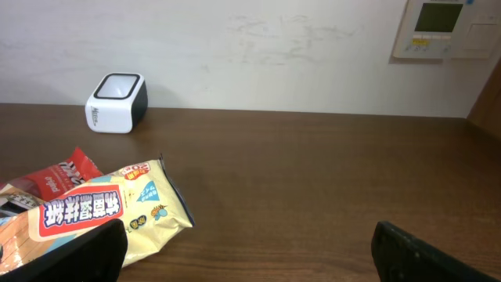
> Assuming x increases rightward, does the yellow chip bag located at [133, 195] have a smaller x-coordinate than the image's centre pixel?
Yes
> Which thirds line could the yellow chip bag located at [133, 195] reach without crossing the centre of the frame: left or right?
Left
